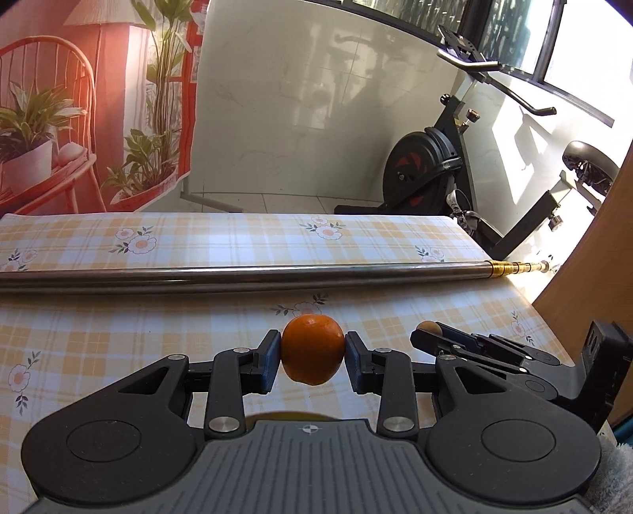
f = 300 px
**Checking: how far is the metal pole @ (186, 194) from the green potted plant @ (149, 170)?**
~31.9 centimetres

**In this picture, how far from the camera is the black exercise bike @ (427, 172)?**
~108.0 centimetres

